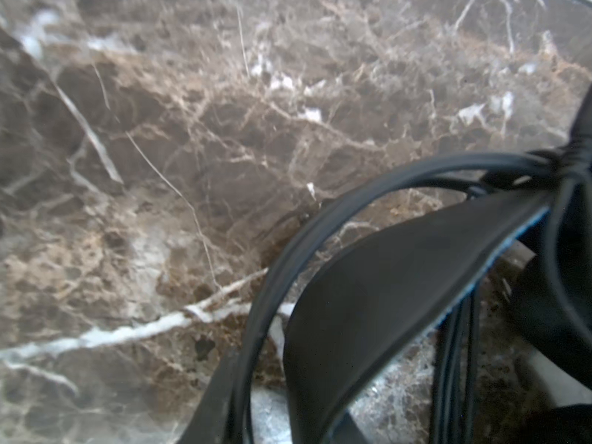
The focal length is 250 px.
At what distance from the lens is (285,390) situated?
107 mm

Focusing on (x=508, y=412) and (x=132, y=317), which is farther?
(x=508, y=412)

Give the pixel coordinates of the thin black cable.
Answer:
[283,276]

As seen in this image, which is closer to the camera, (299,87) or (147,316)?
(147,316)

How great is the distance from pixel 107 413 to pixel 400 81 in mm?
193

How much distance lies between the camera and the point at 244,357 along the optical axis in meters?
0.087

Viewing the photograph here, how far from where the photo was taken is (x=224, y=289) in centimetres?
10.2

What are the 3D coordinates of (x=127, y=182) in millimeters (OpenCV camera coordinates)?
(-68, -15, 93)

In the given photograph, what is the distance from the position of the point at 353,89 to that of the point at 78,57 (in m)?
0.122

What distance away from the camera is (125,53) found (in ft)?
0.317

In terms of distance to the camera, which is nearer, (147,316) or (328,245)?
(147,316)

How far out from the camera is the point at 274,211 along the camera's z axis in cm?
11.2

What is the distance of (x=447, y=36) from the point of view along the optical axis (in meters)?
0.152

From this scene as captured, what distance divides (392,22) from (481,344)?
0.549ft

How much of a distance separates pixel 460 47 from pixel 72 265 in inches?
8.66

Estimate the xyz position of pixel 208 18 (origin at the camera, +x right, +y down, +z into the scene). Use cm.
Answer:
(-4.0, -8.6, 10.9)

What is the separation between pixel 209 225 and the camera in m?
0.102

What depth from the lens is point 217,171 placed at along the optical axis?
4.13 inches
